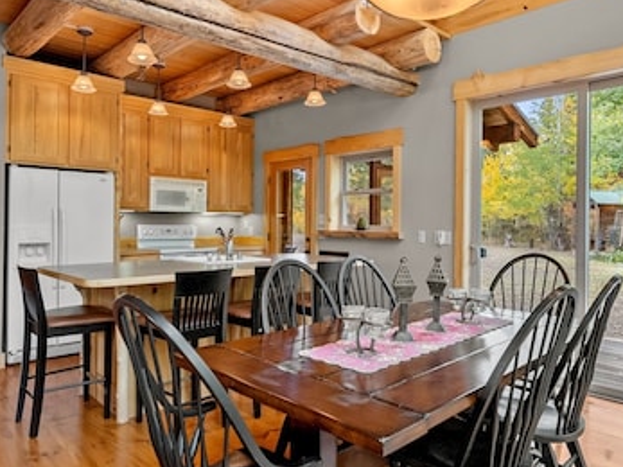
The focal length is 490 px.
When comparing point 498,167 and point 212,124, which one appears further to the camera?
point 212,124

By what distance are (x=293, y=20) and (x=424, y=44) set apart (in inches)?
42.7

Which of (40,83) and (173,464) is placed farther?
(40,83)

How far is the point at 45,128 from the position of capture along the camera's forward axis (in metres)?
4.23

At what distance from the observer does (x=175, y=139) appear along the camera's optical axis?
18.5 feet

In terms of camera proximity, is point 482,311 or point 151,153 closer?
point 482,311

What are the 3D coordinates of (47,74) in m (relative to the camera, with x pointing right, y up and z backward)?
(-2.35, 1.42, -4.23)

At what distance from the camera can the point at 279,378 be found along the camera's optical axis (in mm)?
1553

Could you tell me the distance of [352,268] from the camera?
120 inches

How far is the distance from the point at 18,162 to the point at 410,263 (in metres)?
3.57

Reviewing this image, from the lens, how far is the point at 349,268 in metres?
2.91

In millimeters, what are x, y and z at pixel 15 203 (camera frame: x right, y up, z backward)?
(-2498, 253, -4017)

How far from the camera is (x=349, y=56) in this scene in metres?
3.82

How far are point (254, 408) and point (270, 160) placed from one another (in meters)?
3.60

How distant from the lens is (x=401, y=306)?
80.4 inches

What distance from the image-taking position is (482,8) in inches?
150

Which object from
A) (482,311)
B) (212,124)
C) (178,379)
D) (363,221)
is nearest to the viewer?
(178,379)

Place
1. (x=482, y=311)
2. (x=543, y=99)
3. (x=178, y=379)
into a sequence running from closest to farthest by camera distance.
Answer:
(x=178, y=379) → (x=482, y=311) → (x=543, y=99)

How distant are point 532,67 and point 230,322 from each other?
9.60ft

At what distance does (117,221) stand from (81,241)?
46 centimetres

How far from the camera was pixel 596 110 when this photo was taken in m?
3.55

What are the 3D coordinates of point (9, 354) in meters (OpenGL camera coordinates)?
(-2.49, -0.99, -3.95)

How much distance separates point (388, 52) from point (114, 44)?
2.49m
